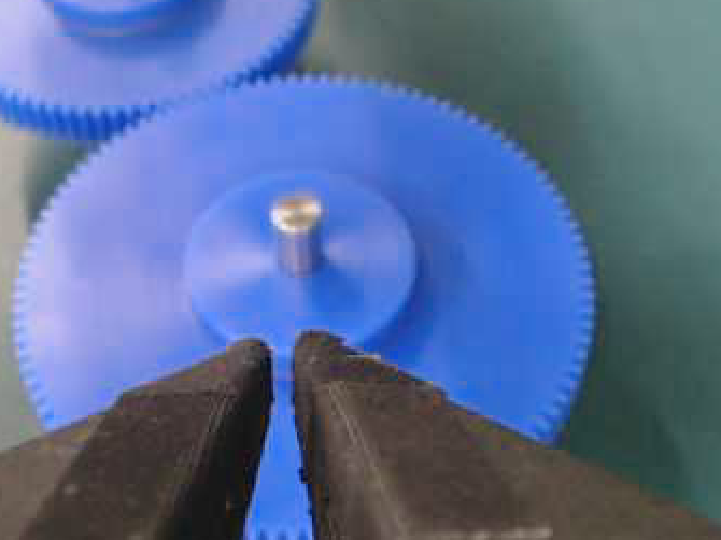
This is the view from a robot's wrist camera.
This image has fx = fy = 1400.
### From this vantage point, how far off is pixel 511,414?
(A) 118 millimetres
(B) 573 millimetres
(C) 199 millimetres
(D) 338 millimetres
D

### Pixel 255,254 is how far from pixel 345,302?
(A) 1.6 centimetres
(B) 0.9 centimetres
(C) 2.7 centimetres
C

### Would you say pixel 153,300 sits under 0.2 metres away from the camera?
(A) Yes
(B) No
B

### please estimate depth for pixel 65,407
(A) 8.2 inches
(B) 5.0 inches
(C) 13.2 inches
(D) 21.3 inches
C

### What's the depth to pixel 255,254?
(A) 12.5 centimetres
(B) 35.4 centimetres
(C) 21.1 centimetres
B

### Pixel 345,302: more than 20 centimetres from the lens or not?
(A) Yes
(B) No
A

